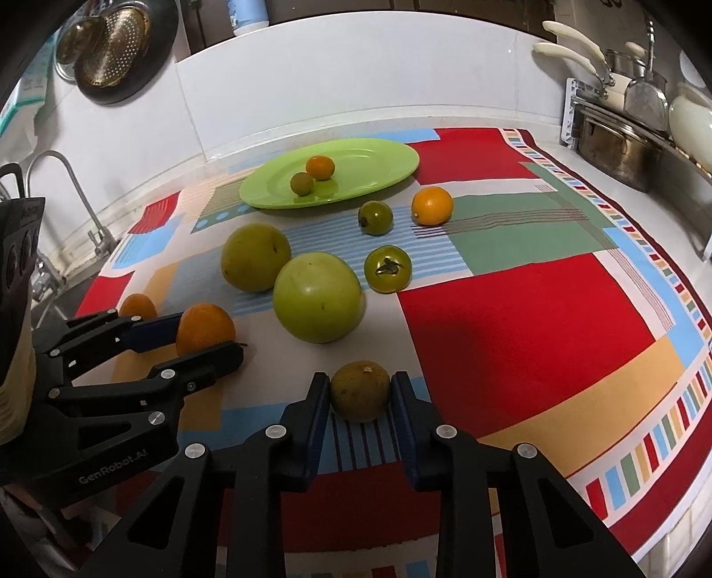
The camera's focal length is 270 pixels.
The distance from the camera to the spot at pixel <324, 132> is 14.7 in.
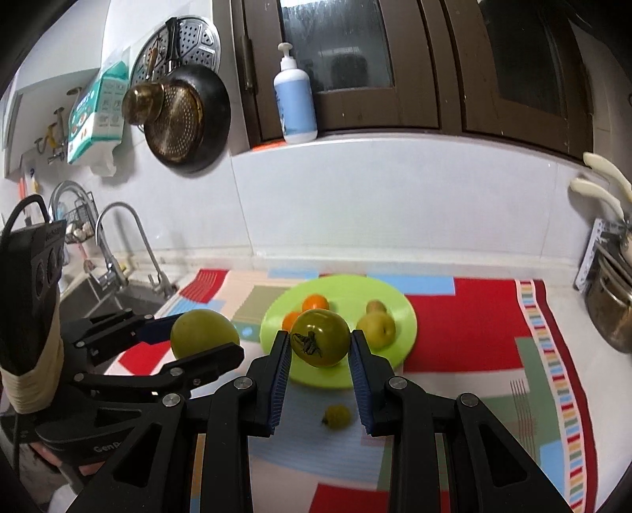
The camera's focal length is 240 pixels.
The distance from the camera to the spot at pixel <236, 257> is 19.5 in.
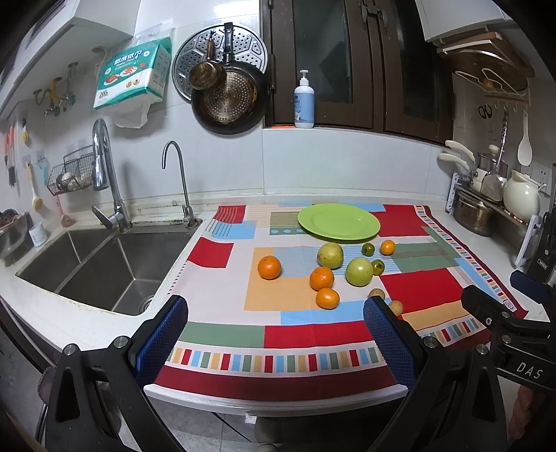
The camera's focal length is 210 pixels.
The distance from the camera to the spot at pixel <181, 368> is 8.3 in.
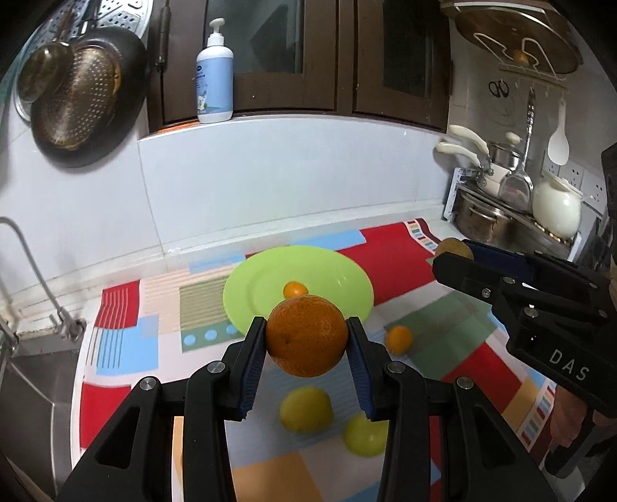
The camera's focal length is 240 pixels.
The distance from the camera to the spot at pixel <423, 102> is 18.5 in.
